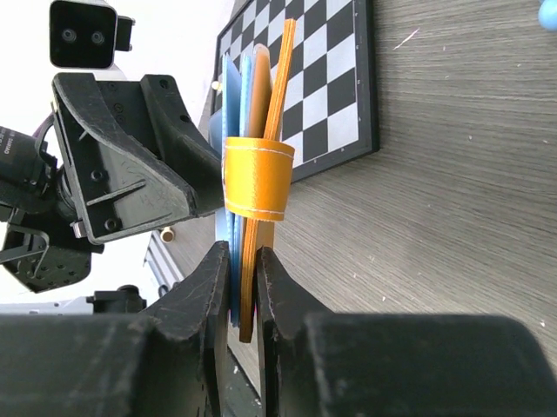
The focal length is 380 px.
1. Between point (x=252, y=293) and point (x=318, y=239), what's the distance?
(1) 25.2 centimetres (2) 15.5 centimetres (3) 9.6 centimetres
(1) 25.2 centimetres
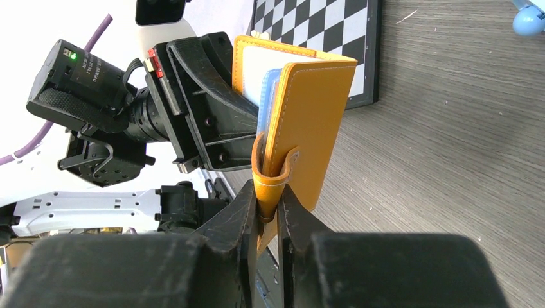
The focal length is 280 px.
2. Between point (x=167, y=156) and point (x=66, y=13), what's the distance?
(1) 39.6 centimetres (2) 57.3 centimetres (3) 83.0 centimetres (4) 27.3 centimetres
(1) 39.6 centimetres
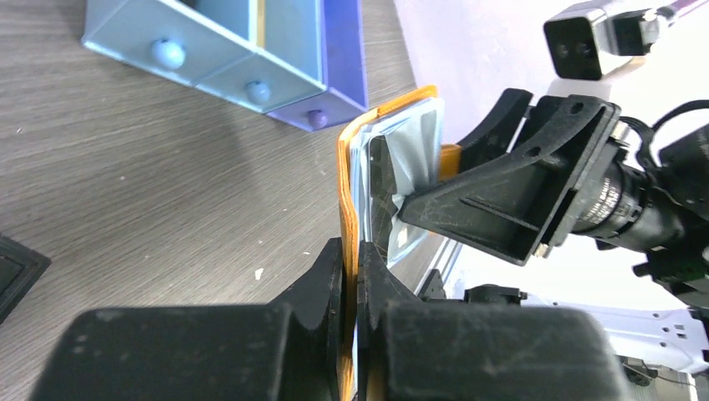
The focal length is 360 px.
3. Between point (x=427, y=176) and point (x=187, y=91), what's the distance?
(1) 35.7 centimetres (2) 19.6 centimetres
(2) 19.6 centimetres
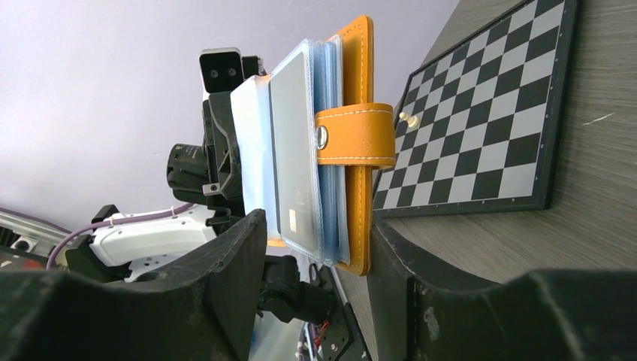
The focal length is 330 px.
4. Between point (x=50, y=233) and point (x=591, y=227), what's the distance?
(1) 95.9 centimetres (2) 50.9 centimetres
(1) 95.9 centimetres
